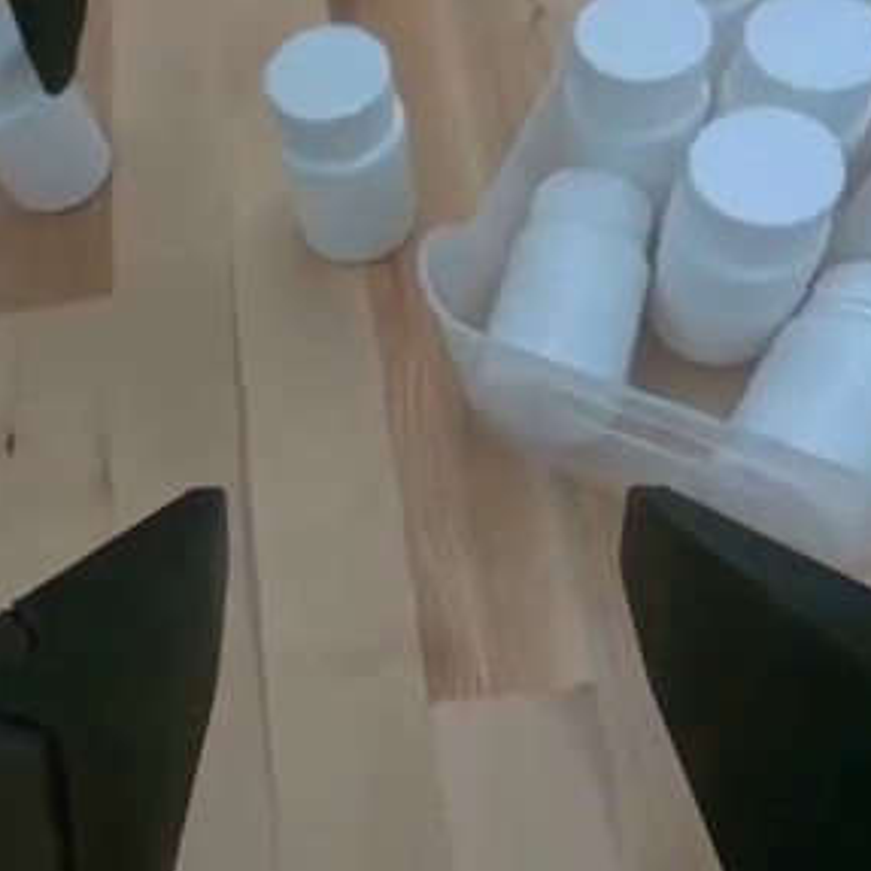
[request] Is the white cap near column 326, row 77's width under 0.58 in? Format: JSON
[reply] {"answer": false}
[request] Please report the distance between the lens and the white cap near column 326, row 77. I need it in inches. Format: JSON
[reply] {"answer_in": 11}
